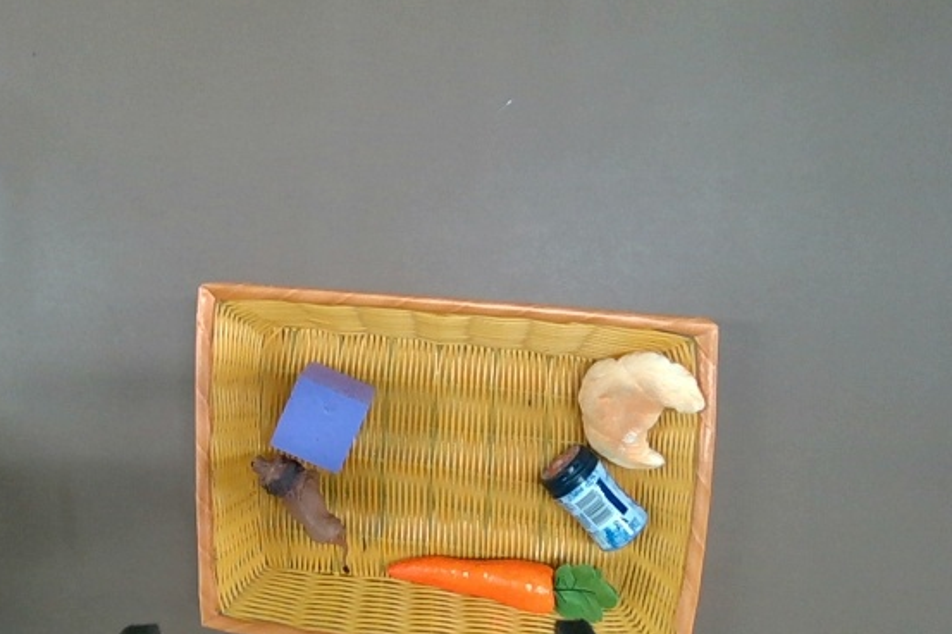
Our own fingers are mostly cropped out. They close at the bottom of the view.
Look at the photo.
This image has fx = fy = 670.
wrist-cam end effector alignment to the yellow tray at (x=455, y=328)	5.4 cm right, 6.5 cm up.
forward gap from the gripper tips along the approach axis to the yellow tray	36.8 cm.
